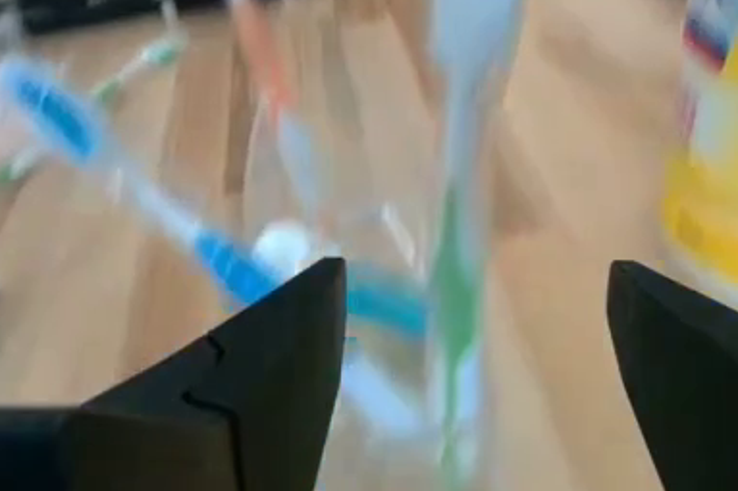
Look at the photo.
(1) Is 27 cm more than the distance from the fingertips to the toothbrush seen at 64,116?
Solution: yes
